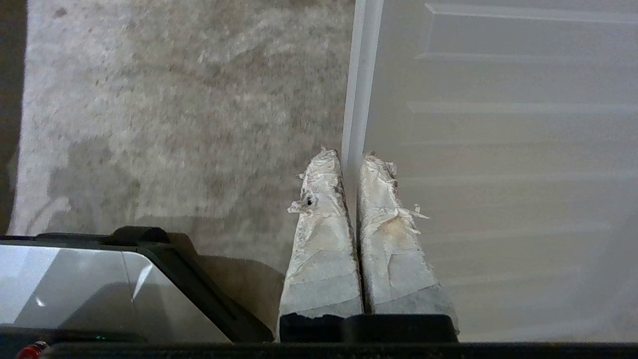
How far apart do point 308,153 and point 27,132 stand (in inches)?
22.53

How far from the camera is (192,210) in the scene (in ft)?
2.020

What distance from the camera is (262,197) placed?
0.612 metres

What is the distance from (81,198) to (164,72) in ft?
0.981

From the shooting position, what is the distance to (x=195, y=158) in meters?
0.623

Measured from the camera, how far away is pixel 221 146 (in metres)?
0.622

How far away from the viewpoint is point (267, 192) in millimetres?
613

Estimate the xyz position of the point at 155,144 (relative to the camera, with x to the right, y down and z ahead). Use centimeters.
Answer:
(-32.6, -7.4, 62.8)

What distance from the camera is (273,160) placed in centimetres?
61.7

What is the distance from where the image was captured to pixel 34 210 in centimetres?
62.7

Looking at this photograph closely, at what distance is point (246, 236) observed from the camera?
0.609 metres

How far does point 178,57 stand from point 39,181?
1.213 ft

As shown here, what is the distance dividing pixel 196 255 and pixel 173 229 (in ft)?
0.216

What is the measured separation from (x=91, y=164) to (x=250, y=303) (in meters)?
0.419

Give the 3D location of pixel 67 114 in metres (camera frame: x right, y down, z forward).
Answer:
(-0.512, -0.136, 0.639)

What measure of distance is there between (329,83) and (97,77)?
471 mm

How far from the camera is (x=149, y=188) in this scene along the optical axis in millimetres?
622

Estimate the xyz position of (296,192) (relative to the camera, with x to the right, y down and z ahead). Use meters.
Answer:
(-0.045, 0.020, 0.613)
